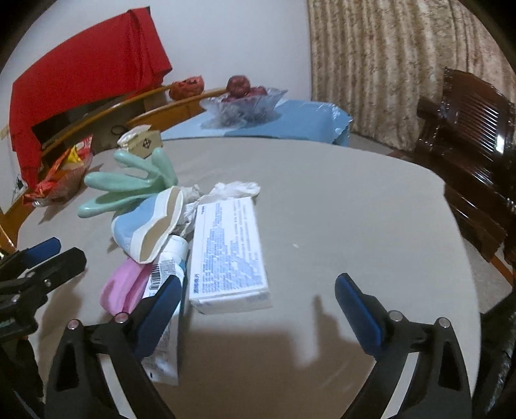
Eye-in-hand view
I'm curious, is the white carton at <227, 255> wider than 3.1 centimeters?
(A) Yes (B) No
A
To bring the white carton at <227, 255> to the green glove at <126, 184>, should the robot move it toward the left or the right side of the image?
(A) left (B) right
A
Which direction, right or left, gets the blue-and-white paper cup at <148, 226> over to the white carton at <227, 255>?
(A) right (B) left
A
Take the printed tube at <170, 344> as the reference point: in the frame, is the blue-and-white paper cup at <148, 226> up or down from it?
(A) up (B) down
A
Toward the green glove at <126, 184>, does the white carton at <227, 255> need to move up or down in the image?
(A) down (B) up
B
